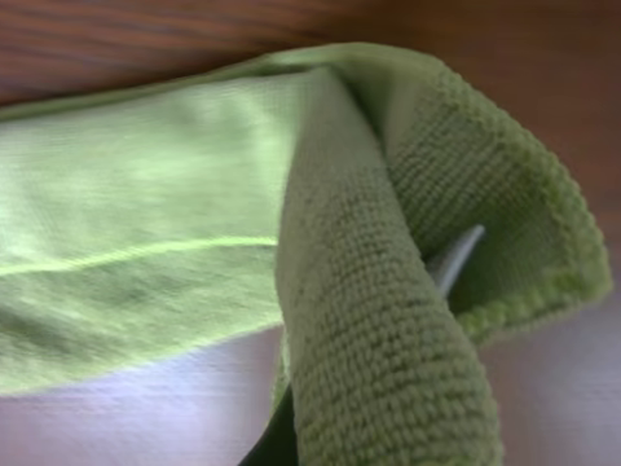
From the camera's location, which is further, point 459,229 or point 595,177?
point 595,177

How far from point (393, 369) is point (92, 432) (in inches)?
8.46

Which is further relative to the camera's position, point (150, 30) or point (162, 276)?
point (162, 276)

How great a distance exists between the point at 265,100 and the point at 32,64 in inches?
3.55

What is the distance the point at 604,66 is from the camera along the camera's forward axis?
0.19m

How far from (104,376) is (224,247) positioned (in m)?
0.09

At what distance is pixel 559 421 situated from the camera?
0.828 ft

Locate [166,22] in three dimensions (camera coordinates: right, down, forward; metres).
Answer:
(-0.056, -0.082, 0.165)

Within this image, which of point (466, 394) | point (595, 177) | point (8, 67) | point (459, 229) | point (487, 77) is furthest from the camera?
point (595, 177)

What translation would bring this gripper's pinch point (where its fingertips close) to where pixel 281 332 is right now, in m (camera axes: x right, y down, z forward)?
(-0.018, 0.015, 0.118)

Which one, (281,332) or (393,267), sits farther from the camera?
(281,332)

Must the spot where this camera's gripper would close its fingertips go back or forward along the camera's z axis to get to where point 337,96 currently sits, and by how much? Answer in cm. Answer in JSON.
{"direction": "forward", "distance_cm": 4.4}

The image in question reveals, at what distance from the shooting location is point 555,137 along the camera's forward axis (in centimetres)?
19.7

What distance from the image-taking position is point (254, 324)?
19.8 centimetres

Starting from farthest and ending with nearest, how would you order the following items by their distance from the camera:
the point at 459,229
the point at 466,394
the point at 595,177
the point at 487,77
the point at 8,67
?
1. the point at 595,177
2. the point at 487,77
3. the point at 8,67
4. the point at 459,229
5. the point at 466,394

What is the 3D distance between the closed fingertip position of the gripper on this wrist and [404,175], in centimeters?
5.2

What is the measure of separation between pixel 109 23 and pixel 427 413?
17.6cm

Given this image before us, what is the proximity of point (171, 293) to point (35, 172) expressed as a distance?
7.2 centimetres

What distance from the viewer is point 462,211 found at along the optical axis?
0.308ft

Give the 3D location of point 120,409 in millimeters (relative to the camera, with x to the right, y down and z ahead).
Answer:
(-95, 89, 214)

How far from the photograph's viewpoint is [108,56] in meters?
0.17

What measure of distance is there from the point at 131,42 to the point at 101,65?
0.049ft

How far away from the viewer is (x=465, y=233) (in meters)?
0.09

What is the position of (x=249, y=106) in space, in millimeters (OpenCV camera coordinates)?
(-24, -50, 168)

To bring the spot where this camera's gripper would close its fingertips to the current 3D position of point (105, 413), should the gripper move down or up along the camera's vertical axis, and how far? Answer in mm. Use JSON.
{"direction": "down", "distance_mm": 56}

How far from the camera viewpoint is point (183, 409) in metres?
0.22

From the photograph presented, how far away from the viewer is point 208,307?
19.4 cm
